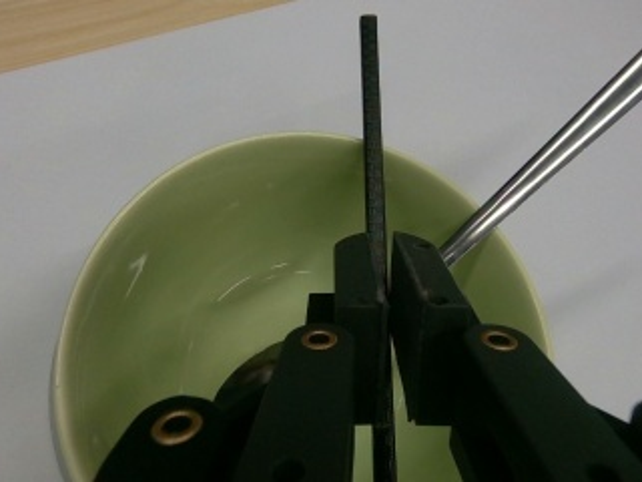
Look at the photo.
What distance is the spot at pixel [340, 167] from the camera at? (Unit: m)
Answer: 0.142m
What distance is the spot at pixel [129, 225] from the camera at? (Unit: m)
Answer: 0.115m
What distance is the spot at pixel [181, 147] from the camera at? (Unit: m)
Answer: 0.208m
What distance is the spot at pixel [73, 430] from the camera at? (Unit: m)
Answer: 0.091m
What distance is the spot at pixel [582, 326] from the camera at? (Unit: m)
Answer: 0.200m
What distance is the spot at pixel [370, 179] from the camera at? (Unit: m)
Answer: 0.108m
